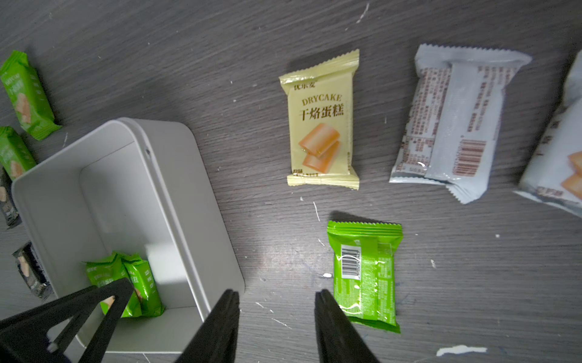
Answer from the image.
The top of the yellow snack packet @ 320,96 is 1.6 centimetres above the work surface.
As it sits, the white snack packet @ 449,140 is 1.6 centimetres tall.
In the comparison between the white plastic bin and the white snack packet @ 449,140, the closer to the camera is the white snack packet.
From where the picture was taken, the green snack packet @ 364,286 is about 16.0 centimetres away.
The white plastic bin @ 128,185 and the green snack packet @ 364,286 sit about 25.5 centimetres from each other.
